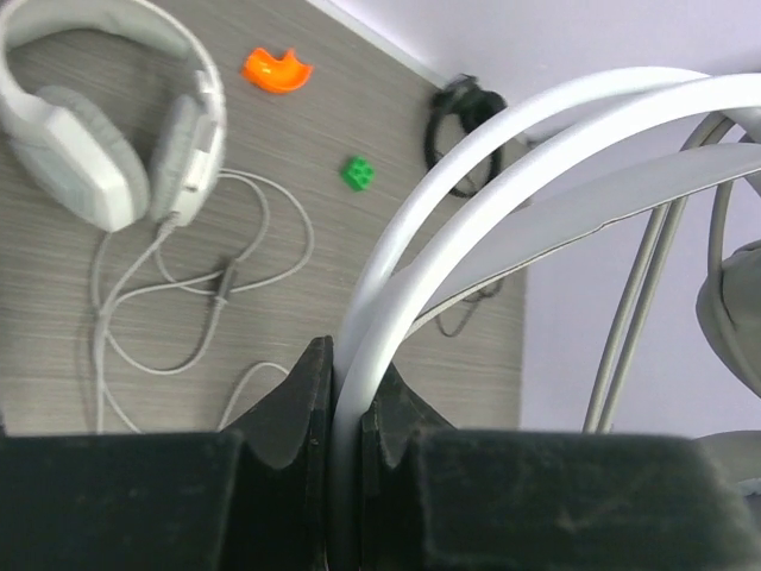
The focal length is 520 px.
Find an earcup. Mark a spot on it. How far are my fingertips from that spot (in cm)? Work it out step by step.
Where the fingertips would meet: pixel (344, 350), depth: about 14.9 cm
Earcup: pixel (173, 151), depth: about 41.1 cm
Ahead = object depth - fingertip depth = 41.1 - 14.9 = 26.2 cm
Right of the fingertips: about -14.2 cm
Down from the fingertips: about -12.8 cm
Total distance = sqrt(ahead^2 + right^2 + down^2) = sqrt(26.2^2 + (-14.2)^2 + (-12.8)^2) = 32.4 cm
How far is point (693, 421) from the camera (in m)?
0.706
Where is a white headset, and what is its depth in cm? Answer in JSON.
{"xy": [74, 151], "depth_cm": 36.1}
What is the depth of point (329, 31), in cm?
65.0
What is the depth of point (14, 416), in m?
0.406
